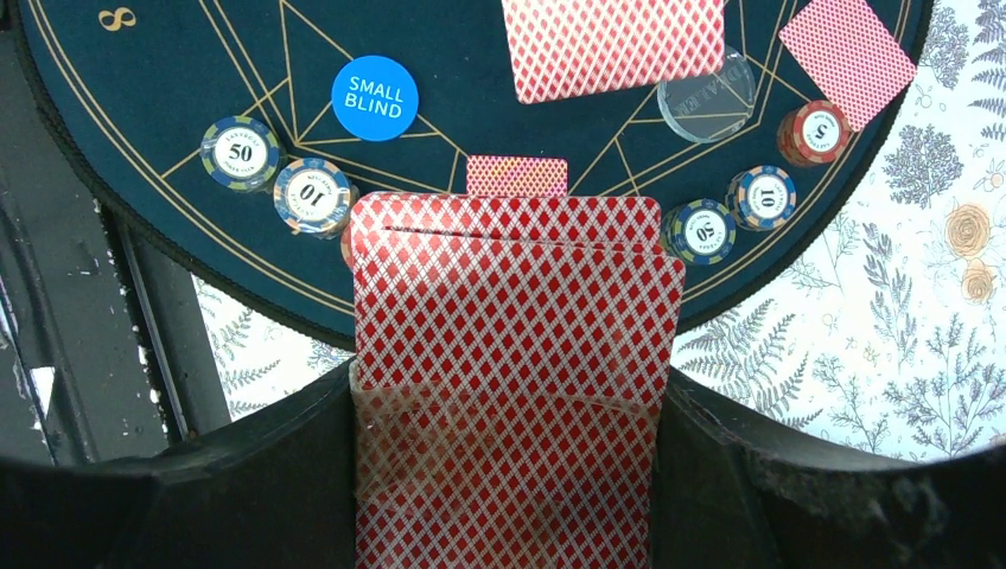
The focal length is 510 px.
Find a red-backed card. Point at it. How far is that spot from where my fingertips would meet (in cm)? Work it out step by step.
Where the fingertips would meet: pixel (505, 353), depth: about 14.9 cm
Red-backed card: pixel (501, 177), depth: about 31.8 cm
Ahead = object depth - fingertip depth = 31.8 - 14.9 = 16.9 cm
Right of the fingertips: about -0.3 cm
Down from the fingertips: about -8.8 cm
Total distance = sqrt(ahead^2 + right^2 + down^2) = sqrt(16.9^2 + (-0.3)^2 + (-8.8)^2) = 19.1 cm
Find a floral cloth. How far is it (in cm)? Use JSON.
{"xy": [857, 352], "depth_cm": 36.2}
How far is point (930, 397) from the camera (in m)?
0.371
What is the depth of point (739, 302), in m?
0.344
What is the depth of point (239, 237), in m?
0.298
